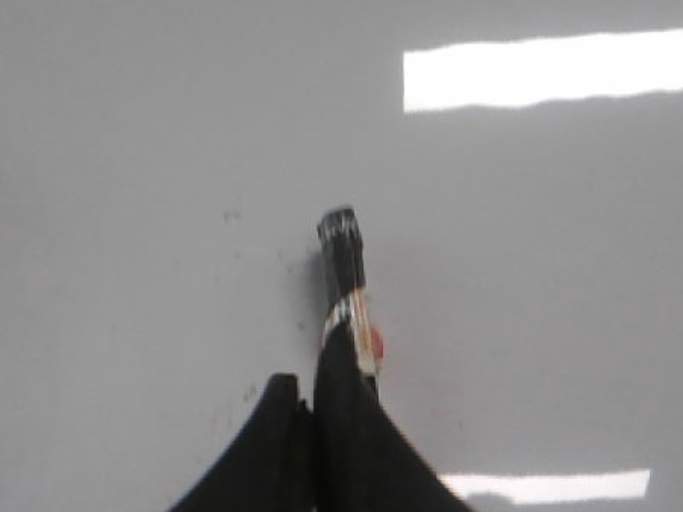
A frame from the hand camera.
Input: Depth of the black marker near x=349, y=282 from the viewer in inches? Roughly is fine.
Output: 14
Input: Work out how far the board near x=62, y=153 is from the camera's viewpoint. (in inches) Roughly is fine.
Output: 16
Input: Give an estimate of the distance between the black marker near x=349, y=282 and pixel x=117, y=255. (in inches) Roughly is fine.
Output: 5
